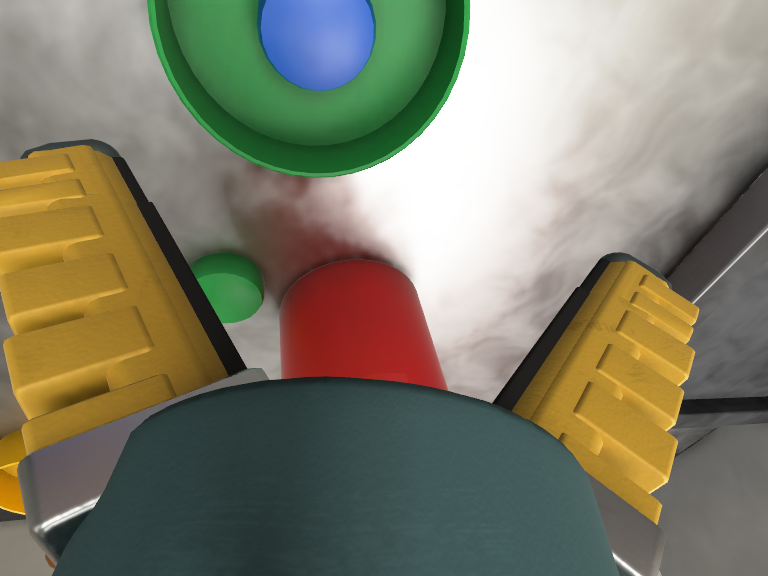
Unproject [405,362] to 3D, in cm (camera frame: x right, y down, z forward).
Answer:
(1.4, 4.9, 30.4)

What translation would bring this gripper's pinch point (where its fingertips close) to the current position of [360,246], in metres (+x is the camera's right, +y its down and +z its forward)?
(-0.015, -0.023, 0.247)

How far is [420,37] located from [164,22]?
13.2 cm

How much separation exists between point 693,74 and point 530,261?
17.7cm

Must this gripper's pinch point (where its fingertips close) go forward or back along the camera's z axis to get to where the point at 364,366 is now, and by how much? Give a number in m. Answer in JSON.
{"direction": "forward", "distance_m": 0.177}

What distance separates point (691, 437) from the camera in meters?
0.83

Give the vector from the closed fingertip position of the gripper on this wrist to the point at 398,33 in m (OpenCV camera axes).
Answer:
(0.012, -0.132, 0.137)

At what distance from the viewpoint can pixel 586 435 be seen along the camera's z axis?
0.231ft

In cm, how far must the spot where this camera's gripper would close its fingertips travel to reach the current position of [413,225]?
24.6

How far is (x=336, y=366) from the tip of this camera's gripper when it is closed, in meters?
0.19

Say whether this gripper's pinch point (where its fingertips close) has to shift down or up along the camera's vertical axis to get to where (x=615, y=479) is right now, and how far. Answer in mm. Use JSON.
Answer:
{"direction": "down", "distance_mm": 37}

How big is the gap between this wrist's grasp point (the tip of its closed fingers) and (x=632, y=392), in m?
0.07

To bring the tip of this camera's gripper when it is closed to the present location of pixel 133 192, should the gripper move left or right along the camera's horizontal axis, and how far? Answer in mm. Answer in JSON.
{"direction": "left", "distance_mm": 45}

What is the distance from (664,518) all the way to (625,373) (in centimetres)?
106.0

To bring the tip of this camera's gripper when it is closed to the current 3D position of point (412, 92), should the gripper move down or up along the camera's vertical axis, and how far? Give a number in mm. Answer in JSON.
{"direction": "up", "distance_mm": 110}

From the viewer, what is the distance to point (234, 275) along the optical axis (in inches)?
13.25

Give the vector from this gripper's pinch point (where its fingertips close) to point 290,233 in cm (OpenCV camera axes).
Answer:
(-6.6, -3.1, 22.6)

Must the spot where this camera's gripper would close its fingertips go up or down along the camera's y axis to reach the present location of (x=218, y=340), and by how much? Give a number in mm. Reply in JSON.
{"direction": "down", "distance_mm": 18}

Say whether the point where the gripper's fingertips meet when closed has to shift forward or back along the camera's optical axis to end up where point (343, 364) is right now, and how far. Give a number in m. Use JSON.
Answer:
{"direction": "forward", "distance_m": 0.180}

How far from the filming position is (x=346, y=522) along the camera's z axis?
0.120ft
